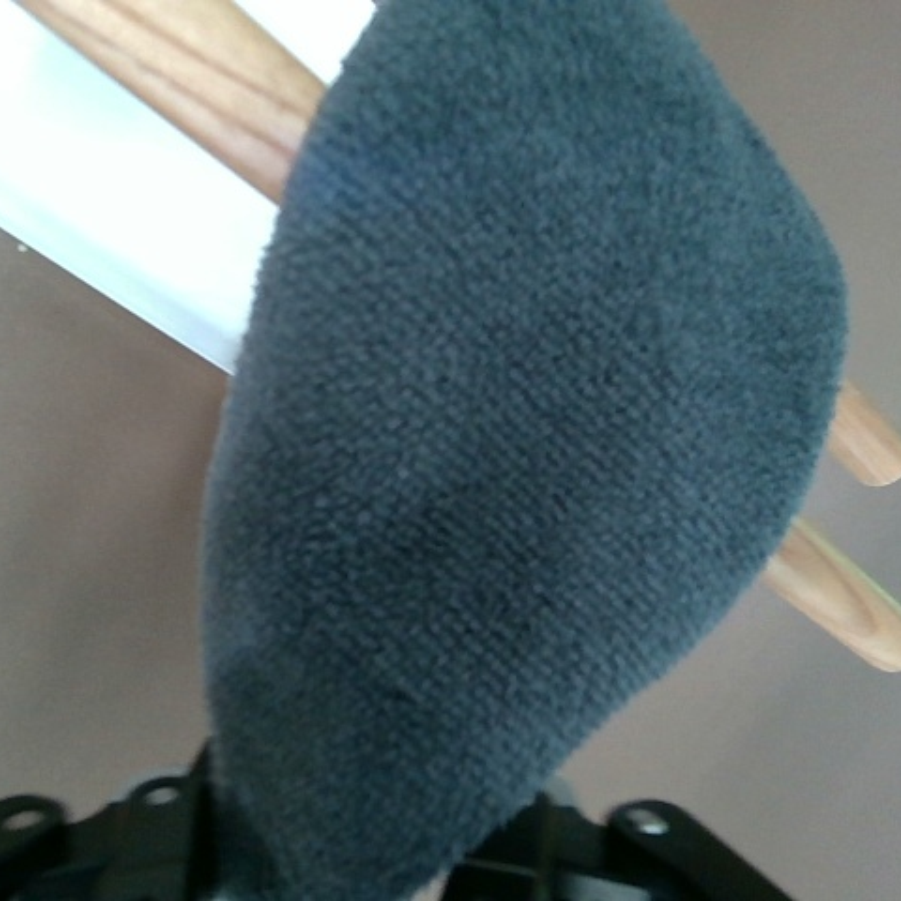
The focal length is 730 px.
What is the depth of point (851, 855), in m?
0.403
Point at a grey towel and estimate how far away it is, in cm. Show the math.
Pixel: (535, 383)
Edges: (231, 393), (781, 536)
Size in pixels = sqrt((781 - 231)^2 + (536 - 393)^2) = 568 px
Physical size ≈ 7.8 cm
Depth = focal length * physical size / size in pixels = 730 * 7.8 / 568 = 10.0 cm
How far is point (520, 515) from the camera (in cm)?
9.4
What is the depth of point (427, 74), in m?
0.089
